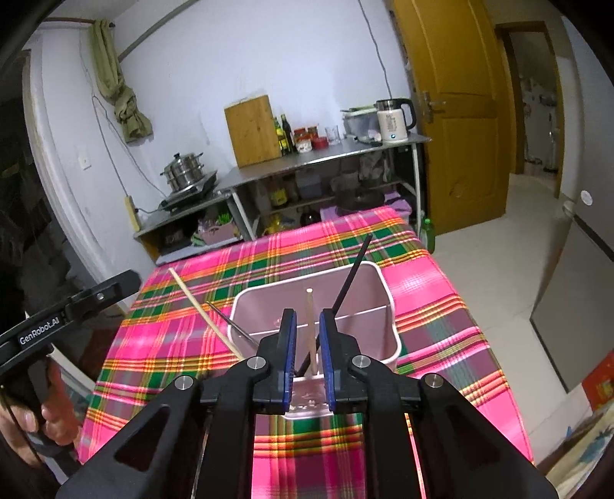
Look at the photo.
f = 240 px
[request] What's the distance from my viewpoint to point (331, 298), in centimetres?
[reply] around 24.9 cm
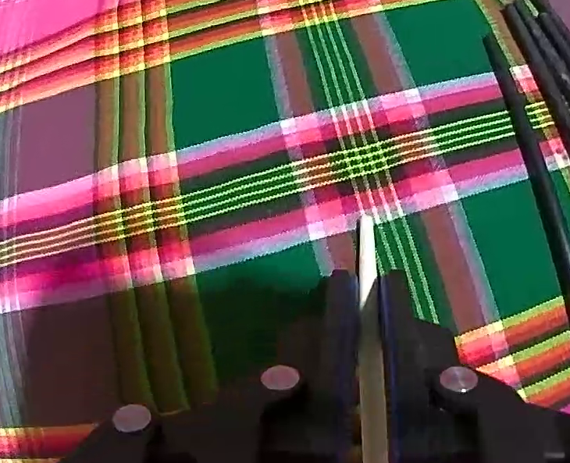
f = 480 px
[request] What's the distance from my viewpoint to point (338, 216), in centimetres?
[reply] around 13.7 cm
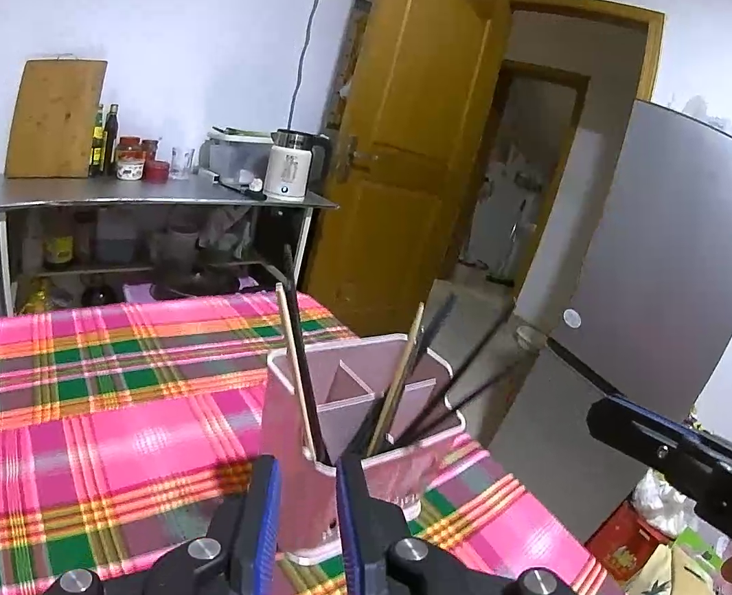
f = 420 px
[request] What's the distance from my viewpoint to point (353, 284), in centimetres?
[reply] around 188.4 cm
